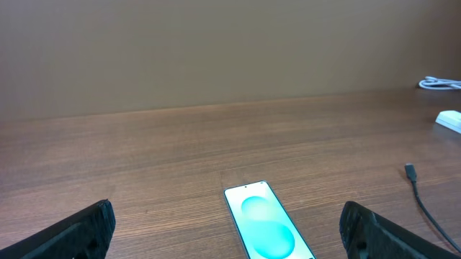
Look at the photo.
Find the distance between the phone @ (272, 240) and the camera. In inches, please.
Approximately 10.6 inches.
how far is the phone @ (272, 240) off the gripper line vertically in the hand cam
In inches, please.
6.4 inches down.
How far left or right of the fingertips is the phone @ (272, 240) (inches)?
1.9 inches to the right.
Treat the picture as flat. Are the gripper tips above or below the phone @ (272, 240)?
Above.
